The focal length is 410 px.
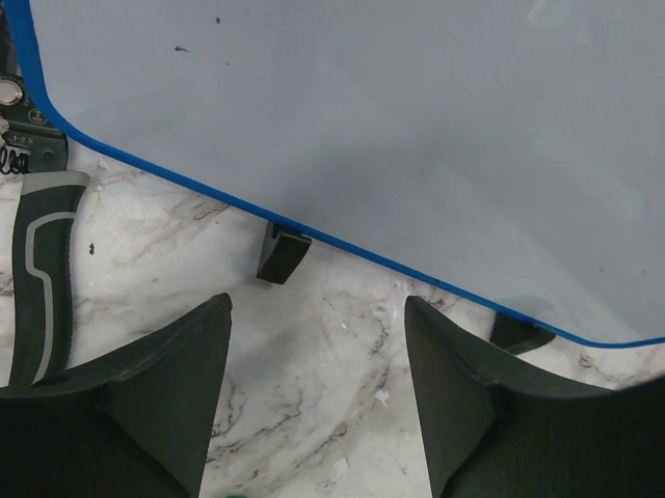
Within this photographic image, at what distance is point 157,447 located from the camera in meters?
0.087

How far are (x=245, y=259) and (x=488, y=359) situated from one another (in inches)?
4.86

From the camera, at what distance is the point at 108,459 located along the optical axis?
6.8 centimetres

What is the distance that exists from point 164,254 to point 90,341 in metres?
0.045

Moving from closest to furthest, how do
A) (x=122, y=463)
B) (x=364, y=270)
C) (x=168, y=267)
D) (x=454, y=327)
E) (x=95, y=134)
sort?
(x=122, y=463) → (x=454, y=327) → (x=95, y=134) → (x=168, y=267) → (x=364, y=270)

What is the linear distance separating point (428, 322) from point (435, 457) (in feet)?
0.115

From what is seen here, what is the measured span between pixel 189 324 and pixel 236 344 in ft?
0.242

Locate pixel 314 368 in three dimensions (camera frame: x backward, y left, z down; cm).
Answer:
(-19.7, 1.0, 5.6)

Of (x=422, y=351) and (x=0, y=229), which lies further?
(x=0, y=229)

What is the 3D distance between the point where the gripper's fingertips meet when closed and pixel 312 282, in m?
0.047

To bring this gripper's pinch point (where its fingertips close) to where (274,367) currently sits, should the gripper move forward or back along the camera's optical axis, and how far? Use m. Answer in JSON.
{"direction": "forward", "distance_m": 0.041}

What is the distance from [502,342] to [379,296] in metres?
0.078

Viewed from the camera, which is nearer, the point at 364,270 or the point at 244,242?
the point at 244,242

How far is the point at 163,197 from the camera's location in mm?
171

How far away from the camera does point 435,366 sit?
0.343 feet

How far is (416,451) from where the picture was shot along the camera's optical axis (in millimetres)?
219

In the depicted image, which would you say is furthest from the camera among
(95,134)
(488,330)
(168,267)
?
(488,330)

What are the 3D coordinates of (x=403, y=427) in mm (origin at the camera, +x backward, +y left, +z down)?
(-215, -36, 93)

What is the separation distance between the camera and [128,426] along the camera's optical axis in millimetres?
75

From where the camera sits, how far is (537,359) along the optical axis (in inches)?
9.79

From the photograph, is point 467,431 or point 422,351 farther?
point 422,351

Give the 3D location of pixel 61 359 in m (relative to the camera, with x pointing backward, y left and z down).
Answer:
(-0.153, 0.104, 0.040)

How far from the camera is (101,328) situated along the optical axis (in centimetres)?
16.4

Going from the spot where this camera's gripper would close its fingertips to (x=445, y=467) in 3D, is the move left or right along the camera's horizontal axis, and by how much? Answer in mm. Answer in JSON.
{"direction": "right", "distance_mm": 33}

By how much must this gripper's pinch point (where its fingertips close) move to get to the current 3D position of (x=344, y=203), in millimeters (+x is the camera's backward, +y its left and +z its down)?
(-5, -10, -38)

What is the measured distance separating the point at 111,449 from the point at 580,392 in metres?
0.079

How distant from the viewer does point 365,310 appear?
206 millimetres
